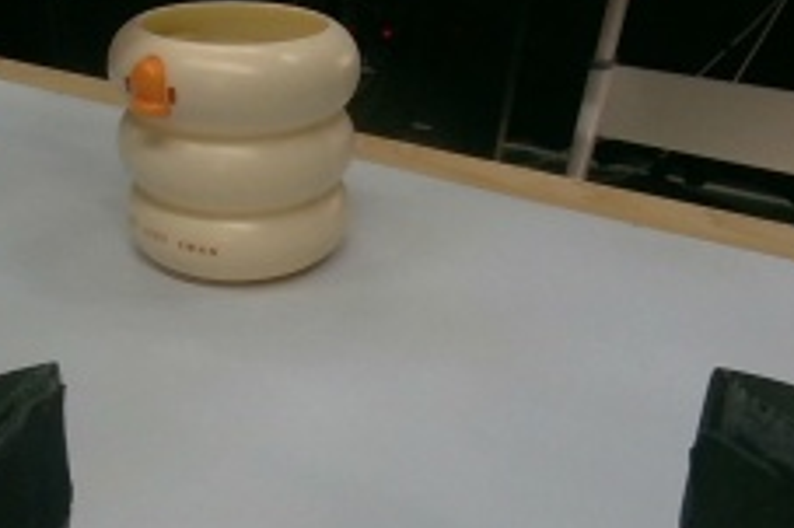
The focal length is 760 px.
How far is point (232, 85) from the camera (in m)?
0.277
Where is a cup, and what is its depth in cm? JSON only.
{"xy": [236, 71], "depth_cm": 27.6}
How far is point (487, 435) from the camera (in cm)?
25.5
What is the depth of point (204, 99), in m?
0.279
